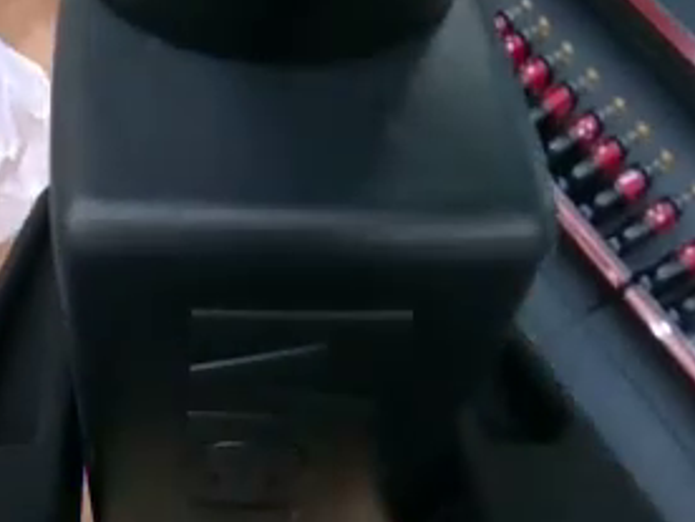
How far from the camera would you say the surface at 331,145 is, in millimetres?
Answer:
Close to 62 mm.
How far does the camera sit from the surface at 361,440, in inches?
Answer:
I'd estimate 3.1 in.
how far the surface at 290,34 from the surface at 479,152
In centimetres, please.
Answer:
Roughly 1.6 cm in a straight line.
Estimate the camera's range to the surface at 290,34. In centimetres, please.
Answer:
Around 6.3 cm.
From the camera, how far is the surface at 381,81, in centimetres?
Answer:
Around 6.6 cm.
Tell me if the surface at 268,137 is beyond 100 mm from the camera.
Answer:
no
